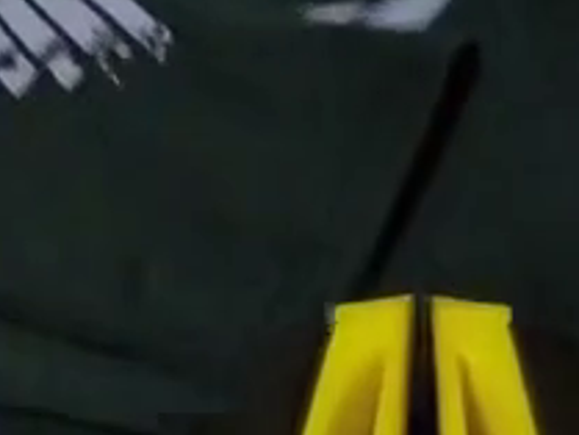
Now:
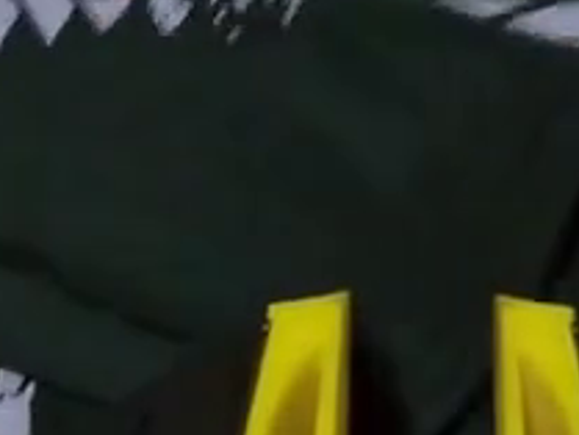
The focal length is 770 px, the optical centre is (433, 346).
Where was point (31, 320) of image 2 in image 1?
out of view
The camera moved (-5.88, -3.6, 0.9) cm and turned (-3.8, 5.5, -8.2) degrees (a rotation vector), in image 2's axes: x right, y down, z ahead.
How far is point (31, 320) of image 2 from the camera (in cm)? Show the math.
Same point in image 1: out of view, so can't triangulate
Depth ≈ 24.8 cm
